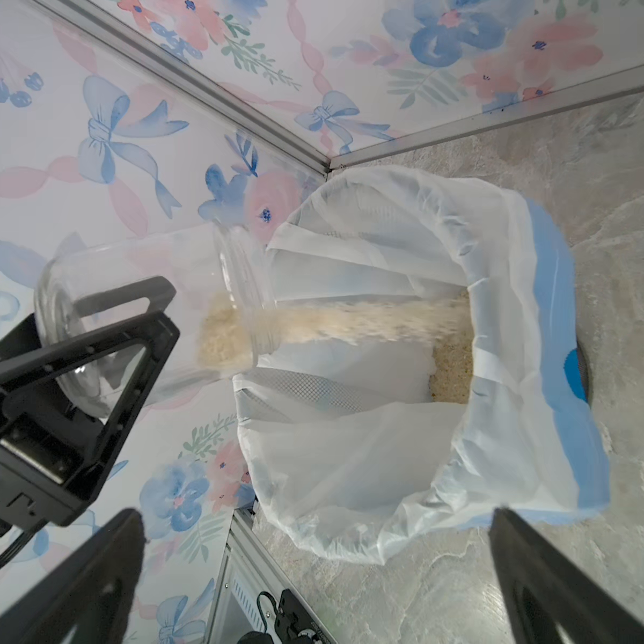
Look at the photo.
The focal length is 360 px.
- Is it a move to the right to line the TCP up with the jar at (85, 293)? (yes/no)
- no
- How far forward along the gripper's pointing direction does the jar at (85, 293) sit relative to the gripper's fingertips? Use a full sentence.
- The jar at (85, 293) lies ahead of the gripper tips, along the gripper axis, by 10.0 cm.
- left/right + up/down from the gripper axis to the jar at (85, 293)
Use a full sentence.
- In the gripper frame, pointing the fingers straight at the jar at (85, 293) calls for a shift of 11.7 cm to the left and 2.1 cm up.
